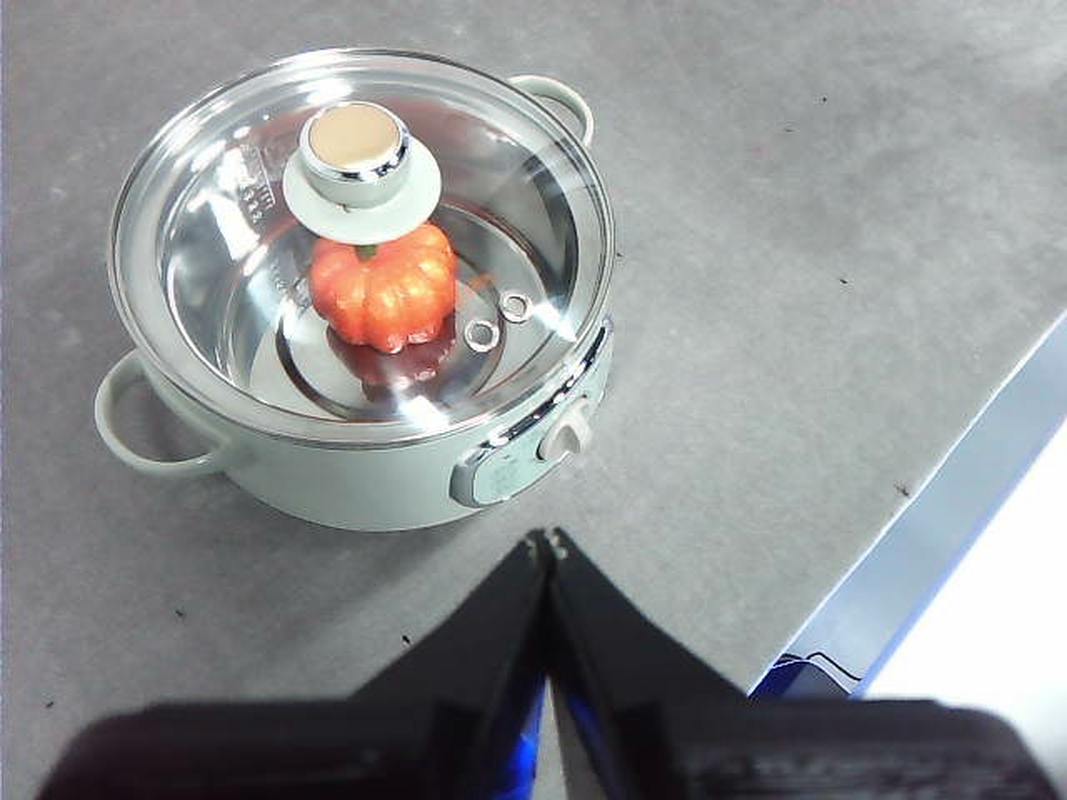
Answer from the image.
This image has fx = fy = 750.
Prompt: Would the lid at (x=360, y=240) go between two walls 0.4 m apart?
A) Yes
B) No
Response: A) Yes

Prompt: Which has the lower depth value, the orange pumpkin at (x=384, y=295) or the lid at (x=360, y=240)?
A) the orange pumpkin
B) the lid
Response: B) the lid

